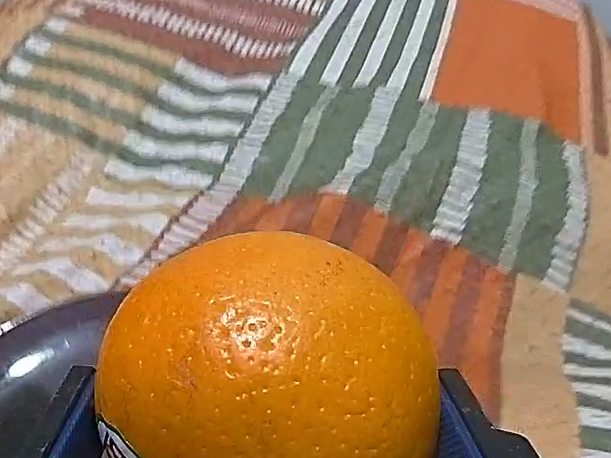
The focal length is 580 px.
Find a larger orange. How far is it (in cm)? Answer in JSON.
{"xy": [269, 391], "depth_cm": 8.3}
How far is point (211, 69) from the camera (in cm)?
40.9
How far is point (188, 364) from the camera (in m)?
0.09
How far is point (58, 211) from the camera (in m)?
0.34
